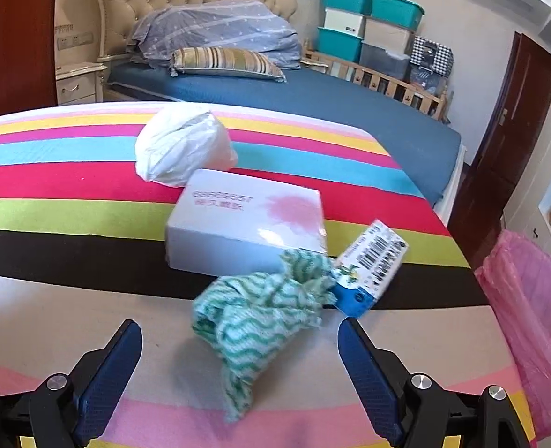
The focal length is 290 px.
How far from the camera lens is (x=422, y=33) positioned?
279.0 cm

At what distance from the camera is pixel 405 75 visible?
2.63 metres

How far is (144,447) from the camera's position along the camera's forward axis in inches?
3.26

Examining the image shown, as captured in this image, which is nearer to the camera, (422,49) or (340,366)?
(340,366)

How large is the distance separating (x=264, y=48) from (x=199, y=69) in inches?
31.15

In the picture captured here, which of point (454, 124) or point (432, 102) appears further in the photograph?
point (454, 124)

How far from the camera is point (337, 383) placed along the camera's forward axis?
4.99 inches

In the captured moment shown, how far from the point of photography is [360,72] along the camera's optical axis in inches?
113.33

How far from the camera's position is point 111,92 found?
1507 mm

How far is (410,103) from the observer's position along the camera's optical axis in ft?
8.76

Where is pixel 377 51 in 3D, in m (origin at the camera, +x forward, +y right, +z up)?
(2.652, 1.169, 1.903)

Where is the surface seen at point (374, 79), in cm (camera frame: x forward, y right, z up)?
(281.1, 112.7, 160.3)

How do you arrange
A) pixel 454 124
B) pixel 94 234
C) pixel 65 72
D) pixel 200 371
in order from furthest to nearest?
1. pixel 454 124
2. pixel 65 72
3. pixel 94 234
4. pixel 200 371

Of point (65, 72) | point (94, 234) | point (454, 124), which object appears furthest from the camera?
point (454, 124)

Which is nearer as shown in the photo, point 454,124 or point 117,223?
point 117,223

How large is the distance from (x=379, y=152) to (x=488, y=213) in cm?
287.9

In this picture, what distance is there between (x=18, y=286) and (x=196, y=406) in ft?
0.43

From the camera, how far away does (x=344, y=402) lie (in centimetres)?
11.9

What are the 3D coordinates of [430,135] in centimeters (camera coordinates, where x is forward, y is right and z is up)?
(123.7, 77.0, 44.2)

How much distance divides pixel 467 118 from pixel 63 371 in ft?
13.65

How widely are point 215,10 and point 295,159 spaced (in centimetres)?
178.2

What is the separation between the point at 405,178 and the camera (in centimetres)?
34.3

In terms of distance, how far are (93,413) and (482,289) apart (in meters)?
0.30
